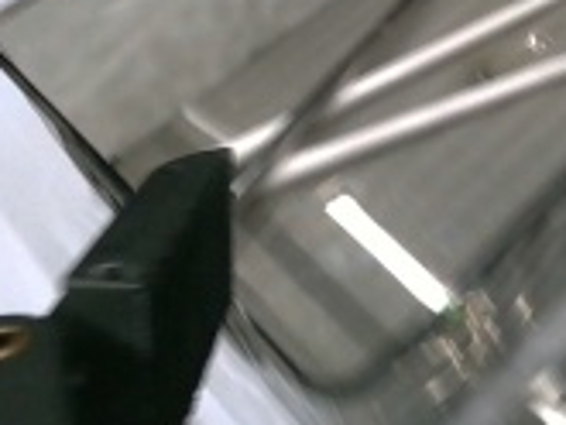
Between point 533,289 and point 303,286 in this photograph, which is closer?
point 533,289

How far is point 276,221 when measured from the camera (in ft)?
0.823

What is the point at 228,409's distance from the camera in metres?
0.221

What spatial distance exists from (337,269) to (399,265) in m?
0.019

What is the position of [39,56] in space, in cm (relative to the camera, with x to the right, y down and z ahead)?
(-7.4, -4.8, 23.2)

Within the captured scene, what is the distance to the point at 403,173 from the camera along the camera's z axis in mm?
250

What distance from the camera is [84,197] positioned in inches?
10.78

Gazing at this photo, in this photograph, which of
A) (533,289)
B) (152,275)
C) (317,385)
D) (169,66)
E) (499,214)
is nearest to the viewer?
(152,275)

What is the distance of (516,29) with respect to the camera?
275mm

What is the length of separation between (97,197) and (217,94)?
0.059 meters

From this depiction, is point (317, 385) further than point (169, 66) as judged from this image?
No

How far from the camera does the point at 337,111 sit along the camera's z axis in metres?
0.270

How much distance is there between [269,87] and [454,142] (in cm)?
7.5

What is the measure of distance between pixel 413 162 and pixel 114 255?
18.7 cm

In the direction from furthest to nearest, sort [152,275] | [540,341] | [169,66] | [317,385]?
[169,66], [540,341], [317,385], [152,275]

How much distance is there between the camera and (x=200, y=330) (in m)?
0.089

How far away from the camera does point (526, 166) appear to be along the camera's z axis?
241 mm

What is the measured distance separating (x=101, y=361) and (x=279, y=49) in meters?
0.235

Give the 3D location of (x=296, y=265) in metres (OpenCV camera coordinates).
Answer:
(0.005, 0.016, 0.240)

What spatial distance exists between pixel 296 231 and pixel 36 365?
0.183 m

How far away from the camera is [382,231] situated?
0.787 feet

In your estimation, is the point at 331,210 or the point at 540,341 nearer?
the point at 540,341

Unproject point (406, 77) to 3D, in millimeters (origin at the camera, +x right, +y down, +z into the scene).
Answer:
(46, -51, 272)
